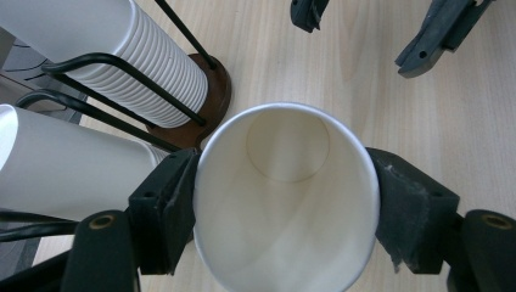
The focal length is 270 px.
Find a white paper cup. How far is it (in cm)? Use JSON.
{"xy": [287, 203], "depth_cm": 14.8}
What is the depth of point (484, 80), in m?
0.192
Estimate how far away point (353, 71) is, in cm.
23.1
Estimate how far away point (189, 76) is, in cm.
24.1
